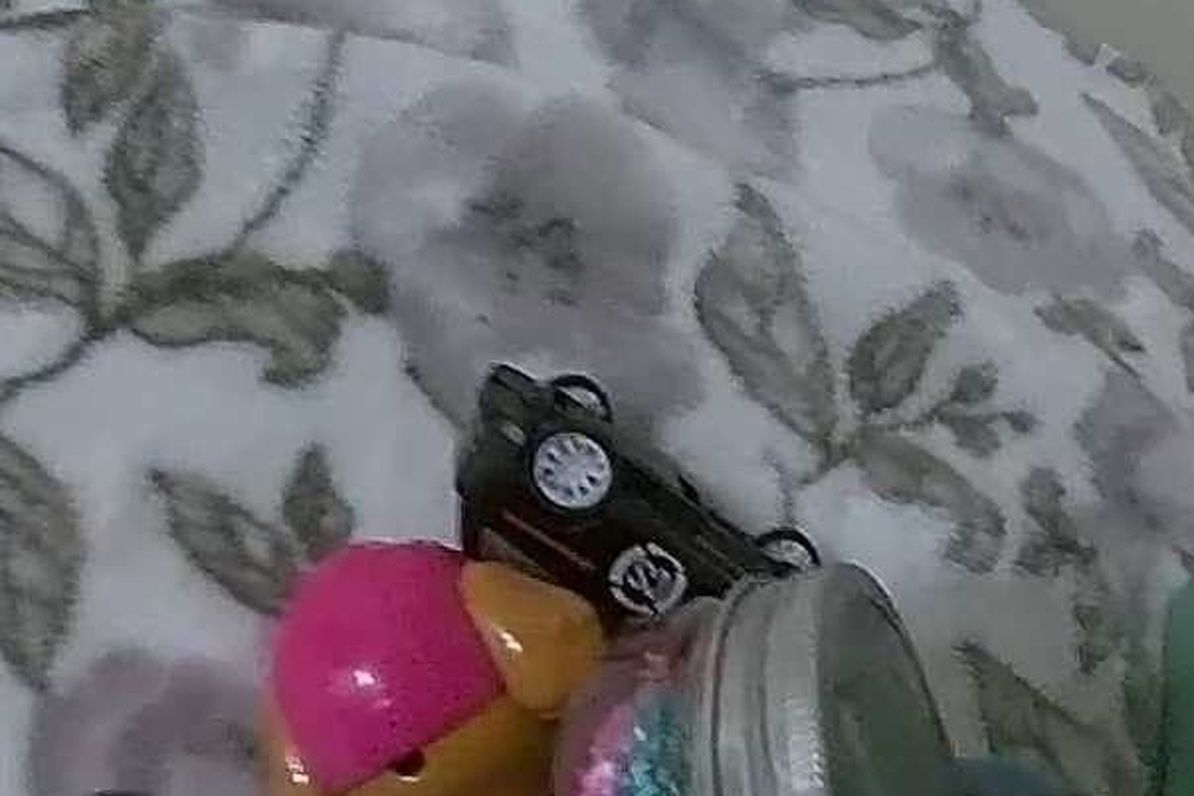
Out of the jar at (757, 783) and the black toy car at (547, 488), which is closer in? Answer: jar
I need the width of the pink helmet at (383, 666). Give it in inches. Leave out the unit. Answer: 1.0
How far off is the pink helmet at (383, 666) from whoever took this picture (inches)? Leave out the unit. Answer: 5.6
